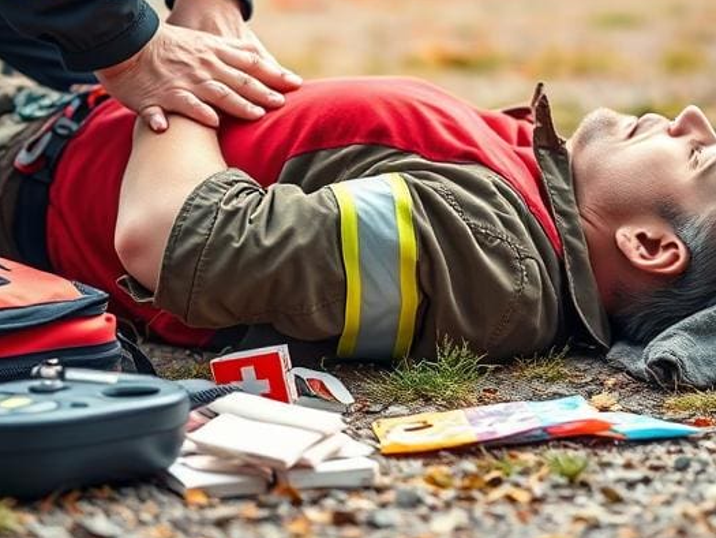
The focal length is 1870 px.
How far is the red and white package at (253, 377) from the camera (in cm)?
312.5
